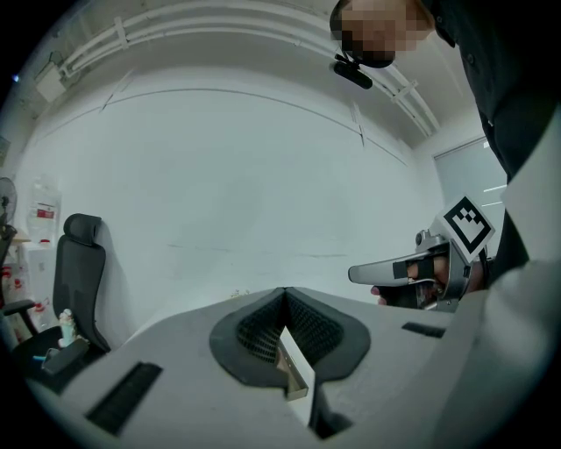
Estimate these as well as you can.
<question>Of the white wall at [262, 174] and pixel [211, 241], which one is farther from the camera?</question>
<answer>The white wall at [262, 174]</answer>
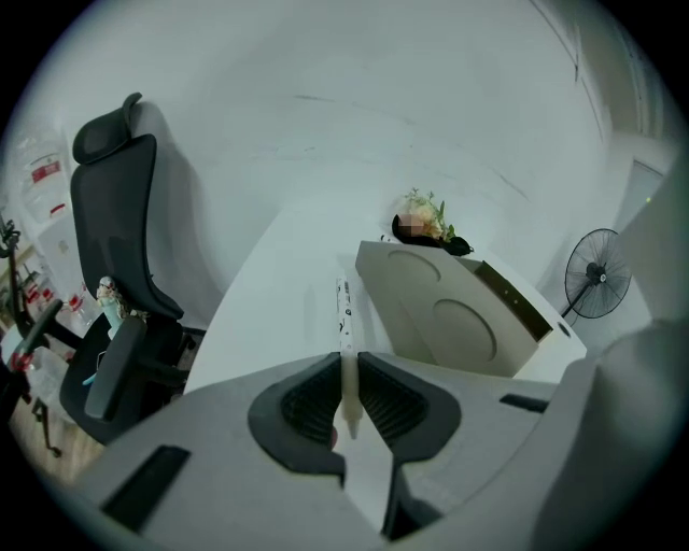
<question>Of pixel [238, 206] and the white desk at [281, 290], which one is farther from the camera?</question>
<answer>Pixel [238, 206]</answer>
